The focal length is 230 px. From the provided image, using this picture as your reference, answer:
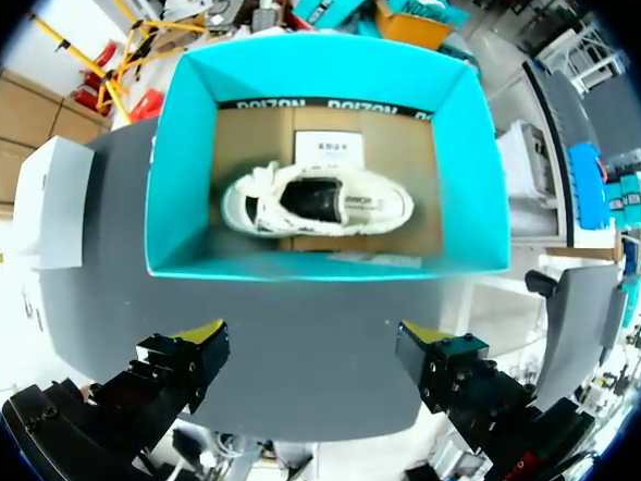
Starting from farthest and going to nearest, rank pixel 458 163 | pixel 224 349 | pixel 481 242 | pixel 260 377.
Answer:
pixel 260 377 > pixel 458 163 > pixel 481 242 > pixel 224 349

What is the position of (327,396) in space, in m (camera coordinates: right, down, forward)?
(0.014, 0.282, 0.348)

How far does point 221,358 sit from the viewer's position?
89mm

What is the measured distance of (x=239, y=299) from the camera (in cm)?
34.4

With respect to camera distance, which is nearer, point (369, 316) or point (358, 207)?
point (358, 207)

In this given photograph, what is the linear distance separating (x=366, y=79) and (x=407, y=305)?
1.178 ft

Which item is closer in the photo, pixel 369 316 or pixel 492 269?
pixel 492 269

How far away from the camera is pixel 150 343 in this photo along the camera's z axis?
0.058 m

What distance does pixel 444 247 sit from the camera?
34.7cm

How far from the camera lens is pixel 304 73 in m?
0.265

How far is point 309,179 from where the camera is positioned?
0.280 m

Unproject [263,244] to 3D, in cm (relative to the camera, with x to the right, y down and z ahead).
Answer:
(-8.5, 0.6, 34.1)

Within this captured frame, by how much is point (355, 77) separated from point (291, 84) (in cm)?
9.5

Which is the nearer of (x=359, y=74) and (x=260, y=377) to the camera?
(x=359, y=74)

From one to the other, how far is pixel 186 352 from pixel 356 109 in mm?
396

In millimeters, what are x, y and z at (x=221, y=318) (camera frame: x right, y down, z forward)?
(-164, 129, 343)

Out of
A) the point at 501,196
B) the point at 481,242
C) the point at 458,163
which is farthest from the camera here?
the point at 458,163

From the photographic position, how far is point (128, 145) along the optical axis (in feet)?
1.108

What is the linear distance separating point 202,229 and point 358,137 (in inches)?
11.20

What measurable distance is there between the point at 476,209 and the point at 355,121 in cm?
23.5

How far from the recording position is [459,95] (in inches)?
9.77

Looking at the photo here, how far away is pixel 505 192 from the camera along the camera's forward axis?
0.204 m

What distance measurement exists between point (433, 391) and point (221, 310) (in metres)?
0.348
